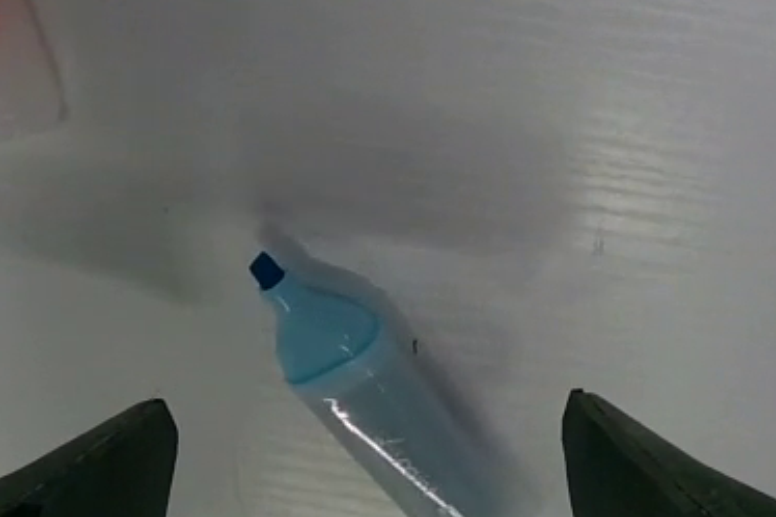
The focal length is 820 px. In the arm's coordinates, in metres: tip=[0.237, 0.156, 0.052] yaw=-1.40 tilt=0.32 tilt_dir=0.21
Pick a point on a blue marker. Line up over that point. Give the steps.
Blue marker: pixel (343, 362)
Spot straight below the gripper: (370, 360)
Gap right in the picture ≈ -0.005 m
Gap up in the picture ≈ 0.001 m
Picture right, in the arm's axes = (cos(yaw), sin(yaw)) = (cos(-1.40), sin(-1.40)) = (0.170, -0.985)
Picture up, in the arm's axes = (-sin(yaw), cos(yaw)) = (0.985, 0.170)
Move = gap right × picture right + gap up × picture up = -0.005 × (0.170, -0.985) + 0.001 × (0.985, 0.170) = (0.000, 0.005) m
Target = tip + move = (0.237, 0.156) + (0.000, 0.005) = (0.237, 0.161) m
Length of the move = √(0.000² + 0.005²) = 0.005 m
Lined up already (within 0.02 m)? 0.005 < 0.02, so yes
